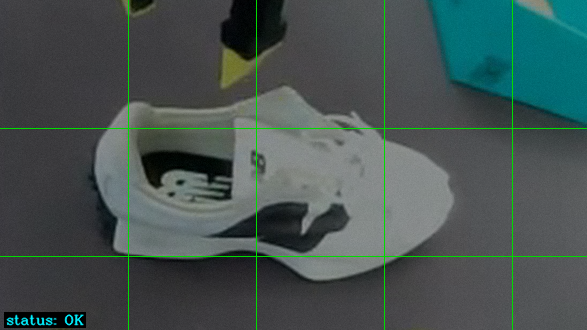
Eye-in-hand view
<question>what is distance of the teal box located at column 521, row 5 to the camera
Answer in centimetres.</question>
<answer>37.3cm</answer>
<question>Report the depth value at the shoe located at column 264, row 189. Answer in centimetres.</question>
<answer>27.6cm</answer>
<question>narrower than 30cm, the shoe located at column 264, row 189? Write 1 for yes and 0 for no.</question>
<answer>1</answer>
